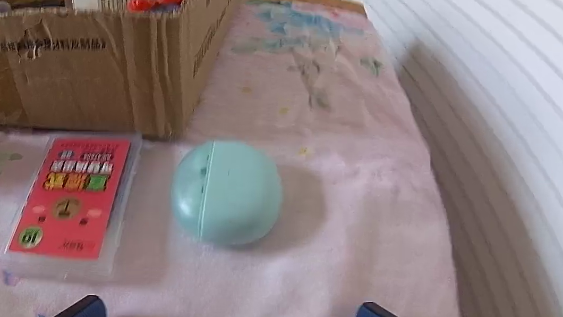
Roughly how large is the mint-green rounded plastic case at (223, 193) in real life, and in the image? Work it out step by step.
Actual size ≈ 5.2 cm
Endpoints: (171, 192), (283, 196)
Apparent size = √((283 − 171)² + (196 − 192)²) = 112 px
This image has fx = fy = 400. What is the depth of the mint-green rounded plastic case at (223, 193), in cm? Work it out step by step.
Depth = focal length × actual size ÷ apparent size = 400 × 5.2 ÷ 112 = 18.6 cm
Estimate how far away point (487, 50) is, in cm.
31.1
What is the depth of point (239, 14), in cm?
34.1
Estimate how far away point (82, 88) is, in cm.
19.0
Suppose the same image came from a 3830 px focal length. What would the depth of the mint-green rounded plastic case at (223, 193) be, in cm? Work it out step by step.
Depth = focal length × actual size ÷ apparent size = 3830 × 5.2 ÷ 112 = 177.8 cm
